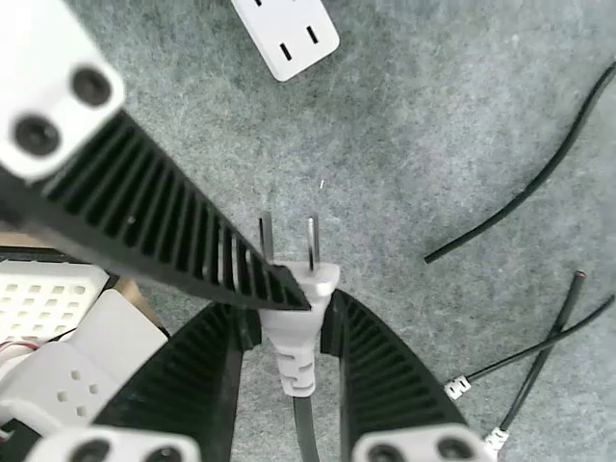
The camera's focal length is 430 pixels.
(1) Pixel (359,20) — depth?
Solution: 18.6 centimetres
(2) i need the depth for pixel (138,242)
Solution: 7.0 centimetres
(3) How far back from the lens is pixel (269,100)?
Solution: 19.7 centimetres
(4) From where the camera stands, is pixel (257,419) or pixel (224,436) closer?
Solution: pixel (224,436)
